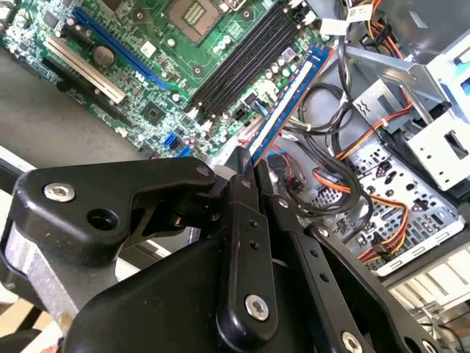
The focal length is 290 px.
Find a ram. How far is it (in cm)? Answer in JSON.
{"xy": [290, 99], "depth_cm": 14.3}
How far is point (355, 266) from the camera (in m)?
0.100
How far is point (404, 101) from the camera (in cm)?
29.9
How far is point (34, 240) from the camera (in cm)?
6.6
